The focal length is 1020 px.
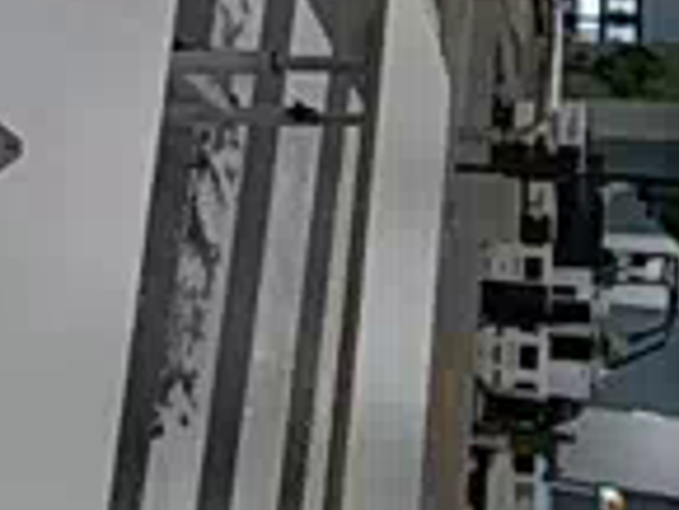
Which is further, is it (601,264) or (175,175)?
(601,264)

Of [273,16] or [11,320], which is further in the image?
[273,16]

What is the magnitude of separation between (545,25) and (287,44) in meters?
6.390

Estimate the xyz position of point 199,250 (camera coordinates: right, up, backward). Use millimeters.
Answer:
(-390, 11, -2815)

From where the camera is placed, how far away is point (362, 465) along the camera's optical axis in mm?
1259

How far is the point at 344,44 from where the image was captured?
14.309 feet

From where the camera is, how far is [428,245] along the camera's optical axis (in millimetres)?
1636

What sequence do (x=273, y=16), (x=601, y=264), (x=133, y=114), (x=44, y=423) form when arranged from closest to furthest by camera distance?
(x=44, y=423), (x=133, y=114), (x=273, y=16), (x=601, y=264)

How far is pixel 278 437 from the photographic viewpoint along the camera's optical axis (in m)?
3.697

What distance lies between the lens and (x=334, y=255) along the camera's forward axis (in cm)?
433.6

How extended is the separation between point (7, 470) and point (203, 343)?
8.071 ft

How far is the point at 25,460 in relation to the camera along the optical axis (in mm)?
464

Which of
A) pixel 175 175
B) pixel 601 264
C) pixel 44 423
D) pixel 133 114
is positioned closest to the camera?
pixel 44 423

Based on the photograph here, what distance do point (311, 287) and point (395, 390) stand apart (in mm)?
2606

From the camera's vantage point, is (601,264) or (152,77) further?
(601,264)

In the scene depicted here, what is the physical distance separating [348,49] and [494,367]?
17.529ft

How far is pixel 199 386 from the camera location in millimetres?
2885

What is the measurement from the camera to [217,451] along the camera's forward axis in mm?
3071

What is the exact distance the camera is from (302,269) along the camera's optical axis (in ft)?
12.660

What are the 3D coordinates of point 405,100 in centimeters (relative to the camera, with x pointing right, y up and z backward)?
(8.3, 21.0, -141.7)

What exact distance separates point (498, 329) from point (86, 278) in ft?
29.216

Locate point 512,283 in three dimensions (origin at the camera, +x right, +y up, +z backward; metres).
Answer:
(1.404, -0.214, -9.320)

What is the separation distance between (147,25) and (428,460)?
264.91 inches
